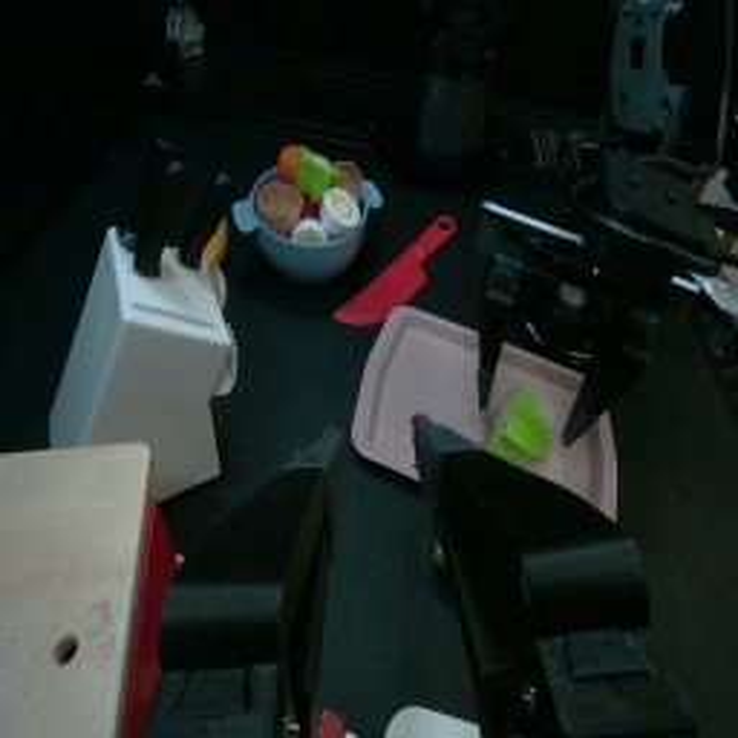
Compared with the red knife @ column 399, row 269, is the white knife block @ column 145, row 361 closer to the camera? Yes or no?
yes
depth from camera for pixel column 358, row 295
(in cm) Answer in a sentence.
Seen from the camera, pixel column 358, row 295 lies at a depth of 43.7 cm.
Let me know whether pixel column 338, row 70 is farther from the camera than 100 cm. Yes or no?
no
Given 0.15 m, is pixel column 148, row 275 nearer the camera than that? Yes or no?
no
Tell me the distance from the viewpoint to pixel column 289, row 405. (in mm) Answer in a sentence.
The z-distance from the camera to pixel column 289, row 405 is 364 mm.
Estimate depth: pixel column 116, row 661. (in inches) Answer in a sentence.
The estimated depth of pixel column 116, row 661 from the camera is 6.5 in.
